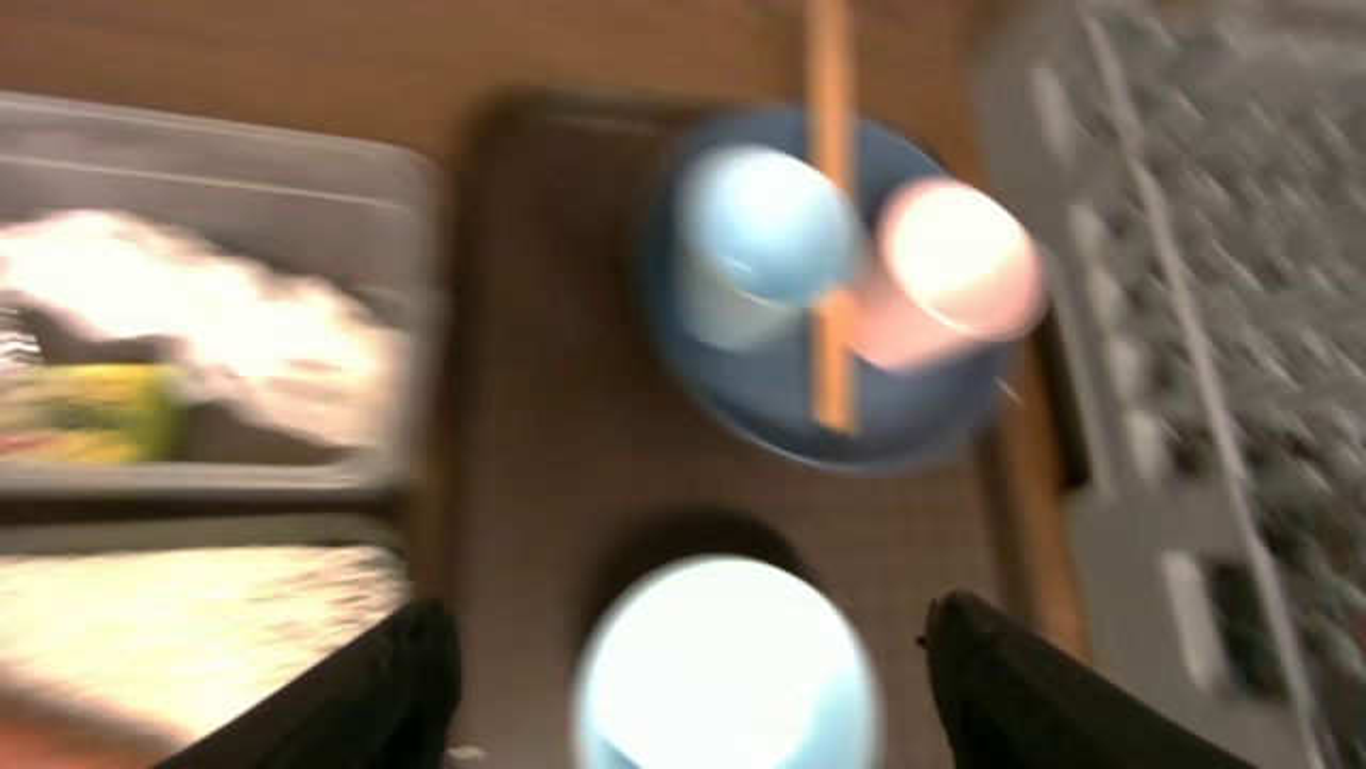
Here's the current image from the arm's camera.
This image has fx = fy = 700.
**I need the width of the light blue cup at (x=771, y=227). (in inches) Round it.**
3 in

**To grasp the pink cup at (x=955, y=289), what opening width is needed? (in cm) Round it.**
9 cm

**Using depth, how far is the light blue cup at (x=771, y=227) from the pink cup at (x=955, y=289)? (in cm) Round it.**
10 cm

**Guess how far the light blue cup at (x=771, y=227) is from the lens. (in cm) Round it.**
33 cm

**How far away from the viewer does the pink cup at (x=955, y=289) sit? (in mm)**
343 mm

